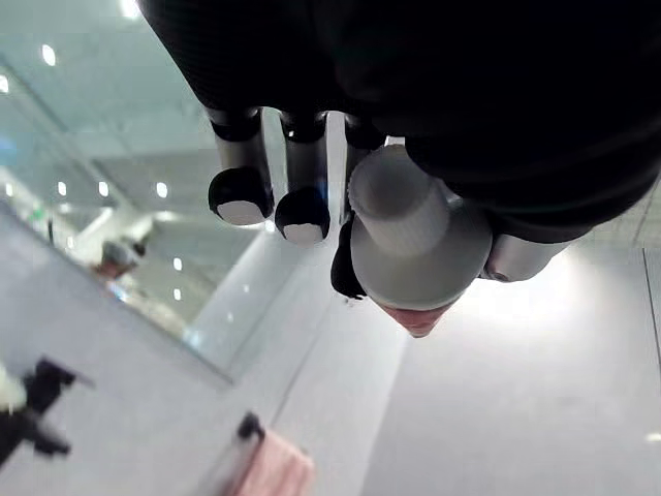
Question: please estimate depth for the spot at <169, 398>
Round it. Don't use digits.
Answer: Sixty centimetres.

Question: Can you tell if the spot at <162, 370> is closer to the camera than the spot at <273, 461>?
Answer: Yes.

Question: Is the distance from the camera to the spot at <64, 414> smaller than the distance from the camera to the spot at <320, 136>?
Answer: No.

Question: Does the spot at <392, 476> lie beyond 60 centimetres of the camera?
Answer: Yes.

